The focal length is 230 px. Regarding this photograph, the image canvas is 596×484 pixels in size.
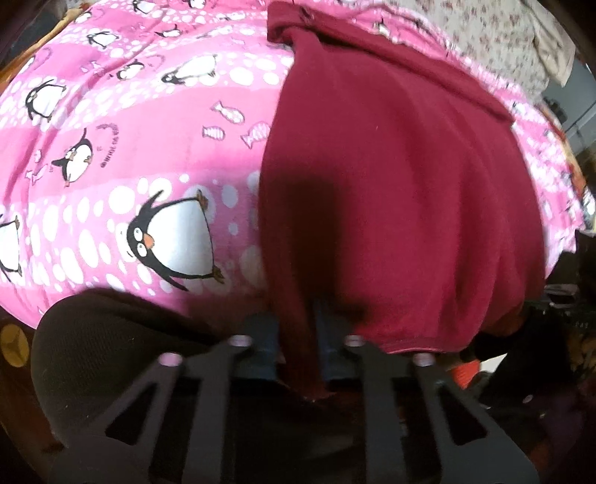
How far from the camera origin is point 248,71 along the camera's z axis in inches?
5.62

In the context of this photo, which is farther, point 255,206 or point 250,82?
point 250,82

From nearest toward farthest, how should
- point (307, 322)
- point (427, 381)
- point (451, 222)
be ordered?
point (427, 381) < point (307, 322) < point (451, 222)

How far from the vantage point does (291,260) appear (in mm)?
110

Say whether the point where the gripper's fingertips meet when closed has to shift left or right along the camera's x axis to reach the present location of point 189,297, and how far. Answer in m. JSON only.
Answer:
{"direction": "left", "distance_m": 0.055}

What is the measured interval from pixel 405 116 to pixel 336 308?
14.9 centimetres

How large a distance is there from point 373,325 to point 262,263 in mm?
68

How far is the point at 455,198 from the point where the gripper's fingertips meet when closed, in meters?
0.133

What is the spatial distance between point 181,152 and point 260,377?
12.2cm

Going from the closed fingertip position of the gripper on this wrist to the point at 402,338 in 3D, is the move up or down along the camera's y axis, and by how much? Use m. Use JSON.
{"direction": "down", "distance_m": 0.021}

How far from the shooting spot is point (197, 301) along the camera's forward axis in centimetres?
11.0

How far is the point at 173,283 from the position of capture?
0.351 feet

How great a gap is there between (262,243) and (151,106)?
13.7cm

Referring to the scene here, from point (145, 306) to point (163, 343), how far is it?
0.025 m

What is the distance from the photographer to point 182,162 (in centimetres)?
11.4

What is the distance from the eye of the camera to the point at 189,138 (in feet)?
0.390

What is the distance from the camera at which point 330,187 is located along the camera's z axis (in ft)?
0.382

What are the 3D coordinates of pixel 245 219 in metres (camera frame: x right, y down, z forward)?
(-0.025, -0.013, 0.115)

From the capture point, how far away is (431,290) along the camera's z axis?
12.0cm

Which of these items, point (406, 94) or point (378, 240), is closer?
point (378, 240)

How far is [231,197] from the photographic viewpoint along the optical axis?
115mm

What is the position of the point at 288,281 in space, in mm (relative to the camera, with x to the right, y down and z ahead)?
(-3, 17, 107)

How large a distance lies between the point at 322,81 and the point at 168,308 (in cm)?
18.0

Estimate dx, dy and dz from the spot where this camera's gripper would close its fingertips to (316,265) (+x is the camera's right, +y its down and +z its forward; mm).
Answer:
(10, -24, -19)

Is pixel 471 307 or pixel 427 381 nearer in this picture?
pixel 427 381

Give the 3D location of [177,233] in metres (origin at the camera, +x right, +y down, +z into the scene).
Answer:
(-0.060, -0.006, 0.107)

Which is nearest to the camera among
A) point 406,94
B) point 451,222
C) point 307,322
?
point 307,322
